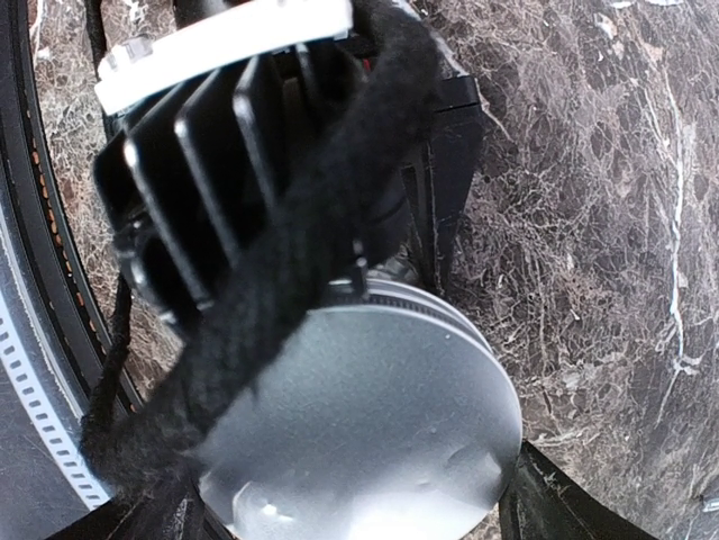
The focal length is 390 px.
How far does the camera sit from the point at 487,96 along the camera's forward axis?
0.16 m

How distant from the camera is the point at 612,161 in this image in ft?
0.54

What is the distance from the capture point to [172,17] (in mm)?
161

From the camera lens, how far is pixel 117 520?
5.4cm

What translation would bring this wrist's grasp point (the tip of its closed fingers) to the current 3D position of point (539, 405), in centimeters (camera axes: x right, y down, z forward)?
(10.9, 2.5, 9.9)

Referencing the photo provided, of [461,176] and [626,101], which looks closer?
[461,176]

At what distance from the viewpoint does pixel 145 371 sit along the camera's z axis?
201 mm

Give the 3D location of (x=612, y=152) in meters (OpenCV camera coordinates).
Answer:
(0.140, -0.063, 0.164)

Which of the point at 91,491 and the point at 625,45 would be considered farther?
the point at 91,491

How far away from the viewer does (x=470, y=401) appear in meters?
0.08

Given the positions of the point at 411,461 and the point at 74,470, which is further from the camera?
the point at 74,470

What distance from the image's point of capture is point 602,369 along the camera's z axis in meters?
0.19

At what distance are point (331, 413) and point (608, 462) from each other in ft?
0.79

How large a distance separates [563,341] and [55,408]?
0.33 meters

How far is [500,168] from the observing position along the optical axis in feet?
0.56

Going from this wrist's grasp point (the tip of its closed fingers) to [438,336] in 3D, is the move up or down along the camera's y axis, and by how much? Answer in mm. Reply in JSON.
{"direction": "up", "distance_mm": 39}

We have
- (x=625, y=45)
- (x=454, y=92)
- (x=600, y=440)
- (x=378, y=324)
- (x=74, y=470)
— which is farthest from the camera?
(x=74, y=470)

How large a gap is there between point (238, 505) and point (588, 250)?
192 mm

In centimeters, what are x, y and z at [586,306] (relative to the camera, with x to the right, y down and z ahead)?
(12.9, 1.9, 18.1)

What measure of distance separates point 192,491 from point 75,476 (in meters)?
0.24

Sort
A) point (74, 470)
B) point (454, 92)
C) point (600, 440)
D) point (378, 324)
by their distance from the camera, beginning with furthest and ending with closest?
point (74, 470), point (600, 440), point (454, 92), point (378, 324)

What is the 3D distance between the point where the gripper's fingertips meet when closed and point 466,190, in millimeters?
89

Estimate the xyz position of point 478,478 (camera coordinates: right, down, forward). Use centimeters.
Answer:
(3.2, 5.2, 8.3)

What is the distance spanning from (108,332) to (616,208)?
0.30 meters

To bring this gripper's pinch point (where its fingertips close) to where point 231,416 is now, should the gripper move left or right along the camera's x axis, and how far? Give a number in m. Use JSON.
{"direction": "left", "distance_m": 0.027}

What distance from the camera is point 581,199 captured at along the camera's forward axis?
0.559 feet

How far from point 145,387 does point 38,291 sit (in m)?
0.10
